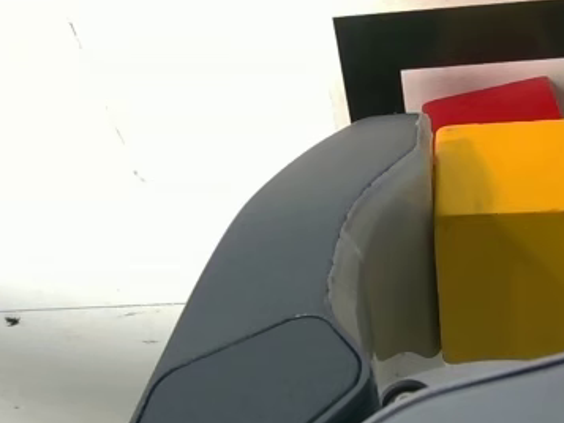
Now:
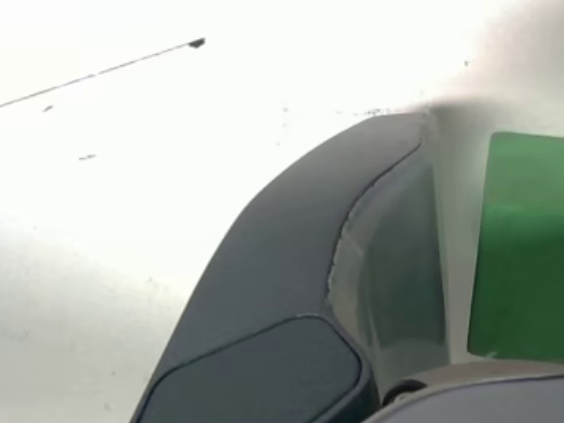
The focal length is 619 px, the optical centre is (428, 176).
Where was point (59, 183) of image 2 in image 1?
[122, 351]
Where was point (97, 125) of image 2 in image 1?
[163, 327]
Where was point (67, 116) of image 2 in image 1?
[142, 320]
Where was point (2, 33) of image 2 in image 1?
[108, 273]
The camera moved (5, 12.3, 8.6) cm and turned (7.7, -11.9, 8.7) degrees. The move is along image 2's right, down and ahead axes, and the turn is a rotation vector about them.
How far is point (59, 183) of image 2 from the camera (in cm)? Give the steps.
In image 1: (122, 351)
Lens distortion: small
With the camera's turn undone = (122, 351) rotated by (-7.7, 11.9, -8.7) degrees = (292, 463)
Shift in y = 463 - 183 = 280 px
Pixels from centre = 463 - 176 = 287 px
Depth = (focal length * move down - pixels from centre * move ahead) / shift = (619 * 12.3 - 287 * 8.6) / 280 = (7613.7 - 2468.2) / 280 = 5145.5 / 280 = 18.4 cm
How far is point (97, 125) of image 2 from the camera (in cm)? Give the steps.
In image 1: (163, 327)
Lens distortion: small
With the camera's turn undone = (163, 327) rotated by (-7.7, 11.9, -8.7) degrees = (327, 435)
Shift in y = 435 - 125 = 310 px
Pixels from centre = 435 - 176 = 259 px
Depth = (focal length * move down - pixels from centre * move ahead) / shift = (619 * 12.3 - 259 * 8.6) / 310 = (7613.7 - 2227.4) / 310 = 5386.3 / 310 = 17.4 cm
